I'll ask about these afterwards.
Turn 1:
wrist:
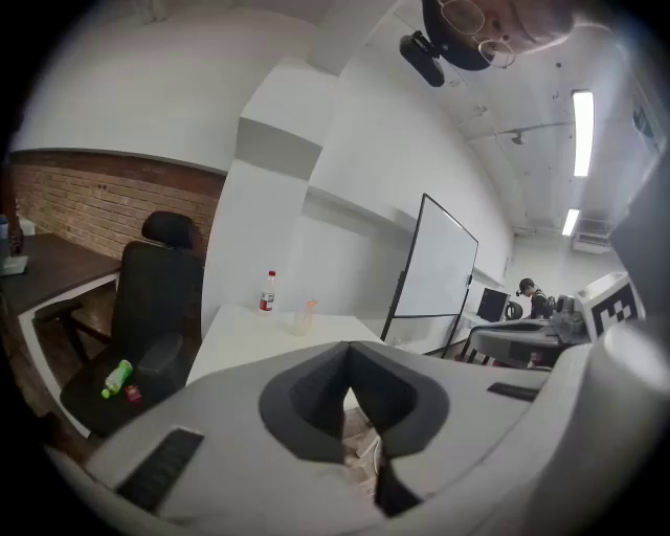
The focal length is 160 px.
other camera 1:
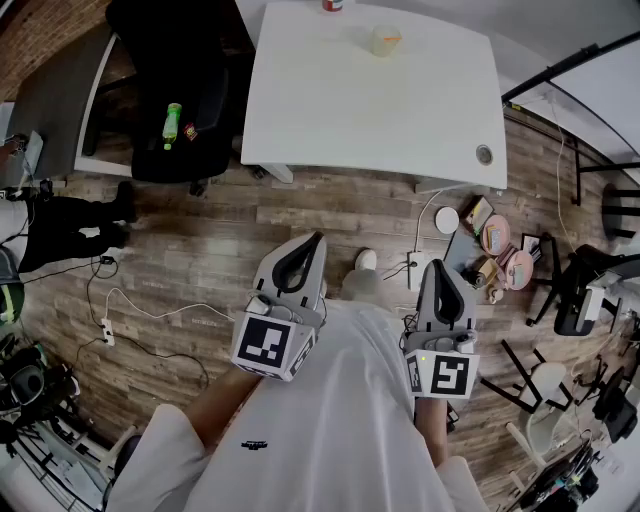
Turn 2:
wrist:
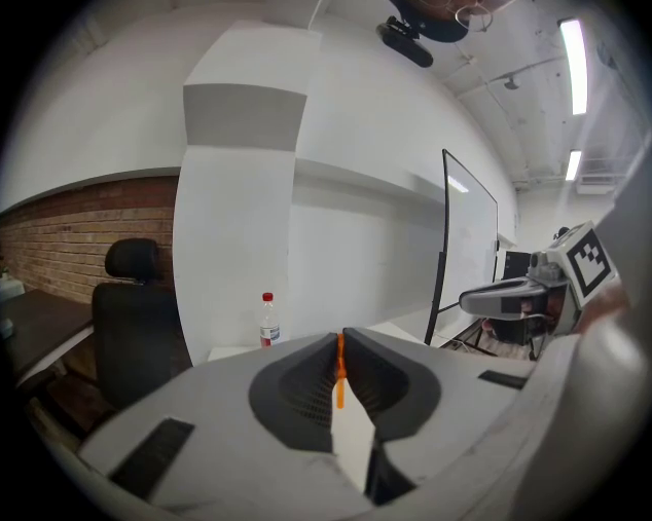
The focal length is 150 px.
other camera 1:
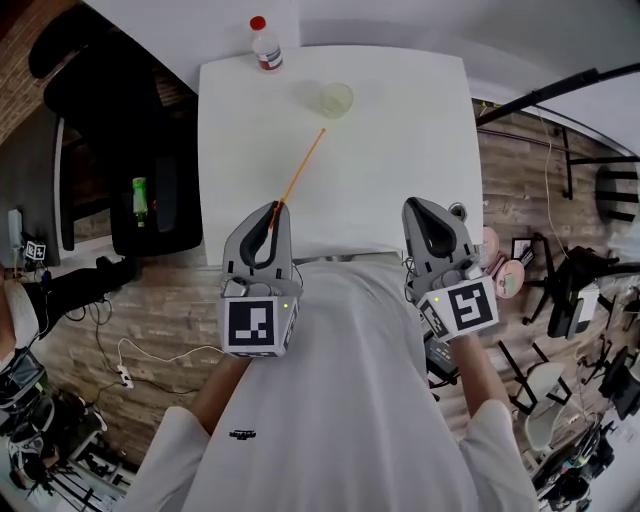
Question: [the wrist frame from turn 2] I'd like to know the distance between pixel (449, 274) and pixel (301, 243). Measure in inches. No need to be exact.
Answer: 30 inches

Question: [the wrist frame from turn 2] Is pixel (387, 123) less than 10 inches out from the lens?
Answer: No

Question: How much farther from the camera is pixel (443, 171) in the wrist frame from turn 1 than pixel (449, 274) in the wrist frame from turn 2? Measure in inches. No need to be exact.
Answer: 23 inches

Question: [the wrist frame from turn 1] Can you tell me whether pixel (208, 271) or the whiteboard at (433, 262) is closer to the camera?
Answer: Pixel (208, 271)

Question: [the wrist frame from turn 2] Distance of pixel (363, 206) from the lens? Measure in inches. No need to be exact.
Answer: 31 inches

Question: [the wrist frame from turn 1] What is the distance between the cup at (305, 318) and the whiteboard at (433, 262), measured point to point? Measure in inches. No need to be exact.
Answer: 39 inches

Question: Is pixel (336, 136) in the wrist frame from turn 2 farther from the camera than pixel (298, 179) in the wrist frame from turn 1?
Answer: No

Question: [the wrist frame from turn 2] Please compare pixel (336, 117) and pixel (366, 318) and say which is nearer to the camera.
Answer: Pixel (336, 117)

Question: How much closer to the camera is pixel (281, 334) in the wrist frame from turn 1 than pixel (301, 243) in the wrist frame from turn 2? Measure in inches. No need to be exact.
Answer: 4 inches

